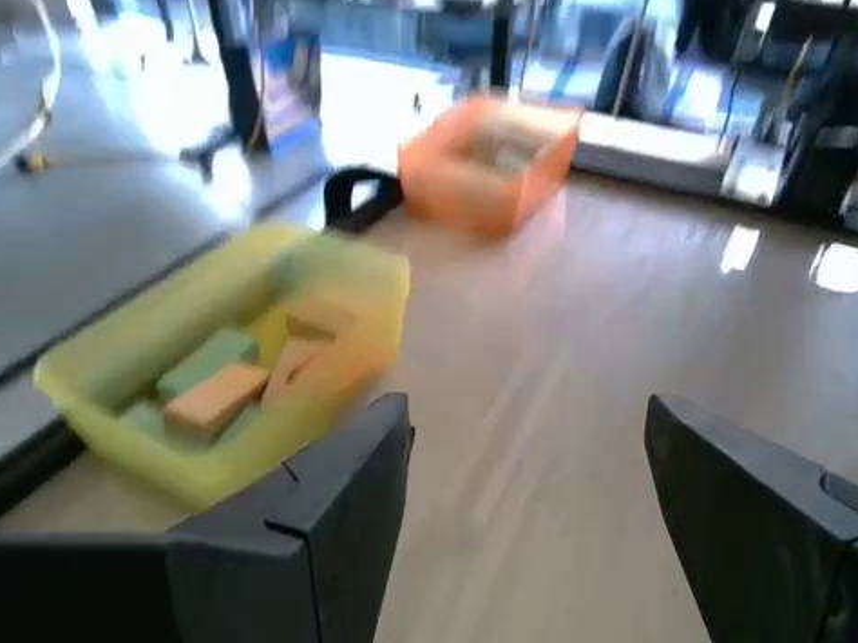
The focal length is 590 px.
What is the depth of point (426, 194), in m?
0.540
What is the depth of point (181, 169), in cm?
256.2
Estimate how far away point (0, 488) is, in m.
0.299
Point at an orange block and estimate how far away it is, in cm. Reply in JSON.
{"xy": [203, 410], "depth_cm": 32.3}
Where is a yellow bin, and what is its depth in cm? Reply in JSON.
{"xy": [283, 261], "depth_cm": 42.6}
